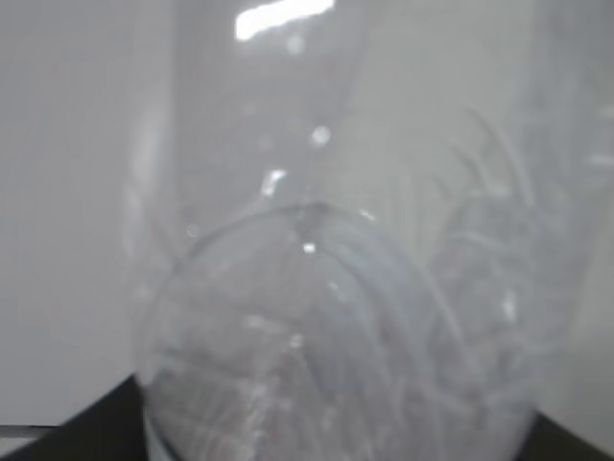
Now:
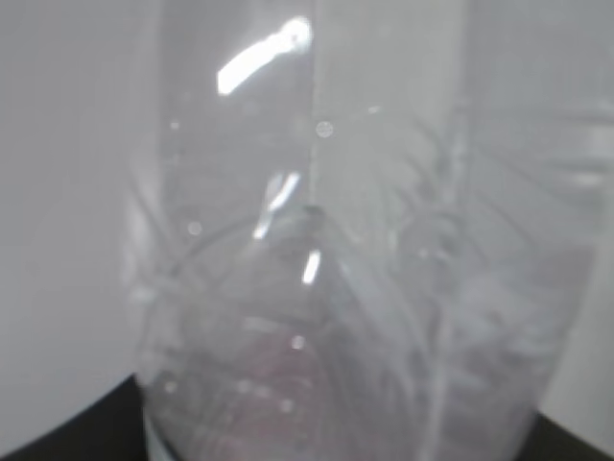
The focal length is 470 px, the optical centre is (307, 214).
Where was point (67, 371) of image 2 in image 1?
out of view
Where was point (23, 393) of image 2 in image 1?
out of view
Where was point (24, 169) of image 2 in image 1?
out of view
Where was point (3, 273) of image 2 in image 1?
out of view
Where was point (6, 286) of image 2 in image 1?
out of view
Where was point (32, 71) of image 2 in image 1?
out of view
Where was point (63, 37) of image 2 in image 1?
out of view
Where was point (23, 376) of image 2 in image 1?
out of view
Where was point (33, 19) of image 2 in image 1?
out of view
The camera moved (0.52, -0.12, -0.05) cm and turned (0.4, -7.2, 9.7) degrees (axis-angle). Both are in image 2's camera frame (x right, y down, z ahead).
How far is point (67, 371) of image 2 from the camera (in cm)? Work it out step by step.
Same point in image 1: out of view, so can't triangulate
Estimated depth ~ 28.8 cm
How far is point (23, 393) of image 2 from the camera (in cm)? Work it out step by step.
Same point in image 1: out of view, so can't triangulate
Estimated depth ~ 28.5 cm
